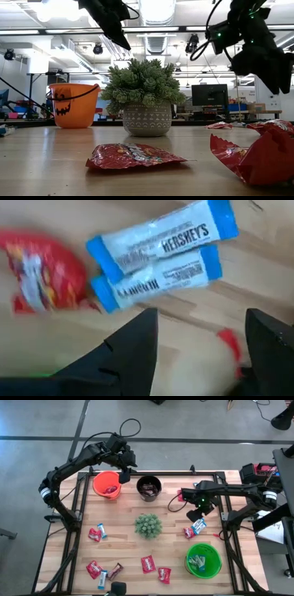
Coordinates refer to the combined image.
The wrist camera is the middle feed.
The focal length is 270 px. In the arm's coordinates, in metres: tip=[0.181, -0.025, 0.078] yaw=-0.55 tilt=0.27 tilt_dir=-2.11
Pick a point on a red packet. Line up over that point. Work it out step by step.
Red packet: at (43, 280)
Going straight down, the gripper lands at: (200, 238)
Offset right in the picture ~ -0.097 m
Offset up in the picture ~ -0.016 m
Picture right, in the arm's axes = (cos(yaw), sin(yaw)) = (cos(-0.55), sin(-0.55)) = (0.853, -0.523)
Picture up, in the arm's axes = (-sin(yaw), cos(yaw)) = (0.523, 0.853)
Move = offset right * picture right + offset up * picture up = -0.097 * (0.853, -0.523) + (-0.016) * (0.523, 0.853) = (-0.091, 0.037) m
Goal = tip + move = (0.181, -0.025) + (-0.091, 0.037) = (0.090, 0.012) m
Distance to move = sqrt((-0.091)**2 + 0.037**2) = 0.098 m
Lined up before moving (within 0.02 m)? 0.098 >= 0.02, so no
